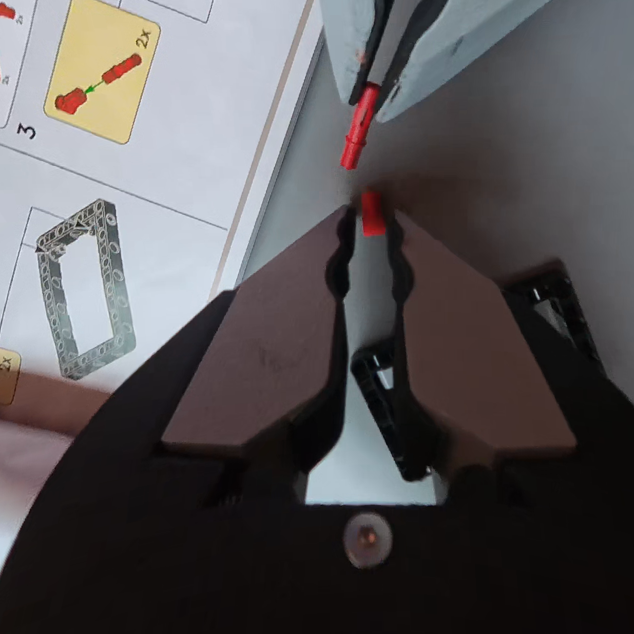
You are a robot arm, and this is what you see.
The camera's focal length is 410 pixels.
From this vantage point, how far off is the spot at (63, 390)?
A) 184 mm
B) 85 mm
A

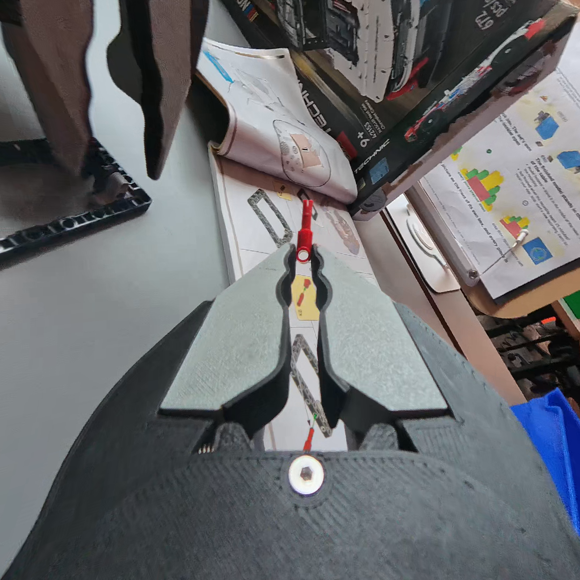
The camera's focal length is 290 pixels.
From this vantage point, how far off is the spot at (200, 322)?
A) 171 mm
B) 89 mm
B

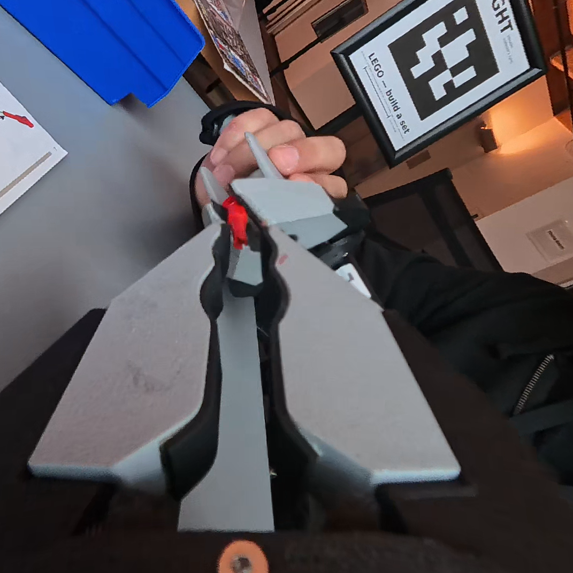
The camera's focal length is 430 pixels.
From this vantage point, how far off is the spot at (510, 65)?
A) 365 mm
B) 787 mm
B

